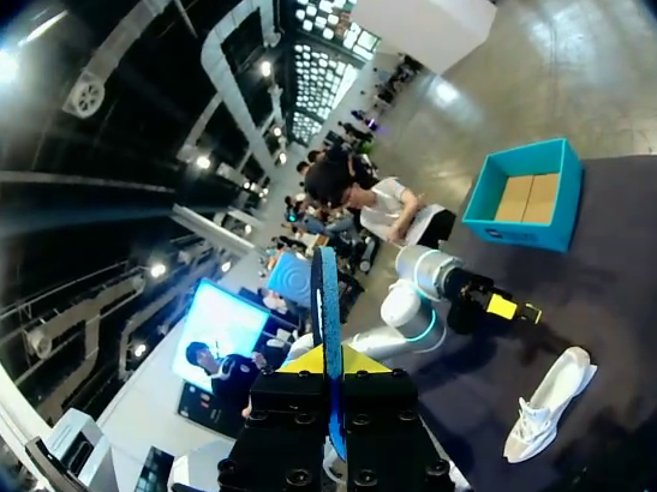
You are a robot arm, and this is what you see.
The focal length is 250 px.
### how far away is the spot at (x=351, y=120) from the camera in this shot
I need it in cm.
693.9 centimeters.

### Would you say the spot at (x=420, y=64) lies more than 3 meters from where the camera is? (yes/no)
Yes.

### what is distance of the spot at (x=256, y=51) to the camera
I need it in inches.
198.9 inches.

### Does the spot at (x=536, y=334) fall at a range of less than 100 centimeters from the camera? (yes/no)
Yes.

